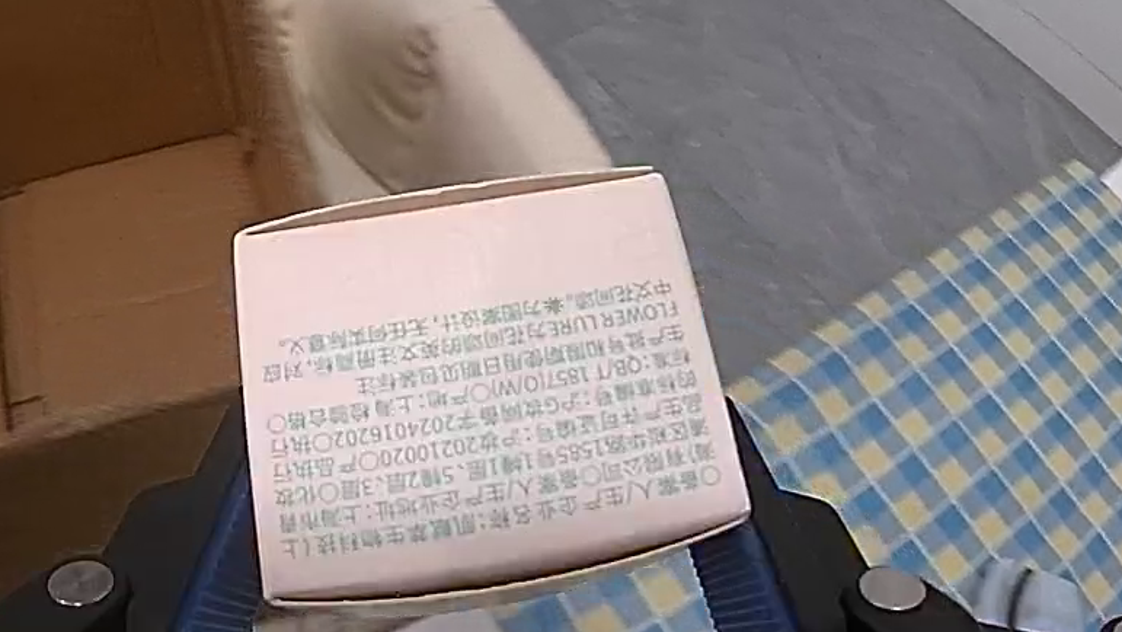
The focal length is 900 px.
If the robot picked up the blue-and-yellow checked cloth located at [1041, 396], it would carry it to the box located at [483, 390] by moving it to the left in the frame.
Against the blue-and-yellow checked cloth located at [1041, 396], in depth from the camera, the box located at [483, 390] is closer.
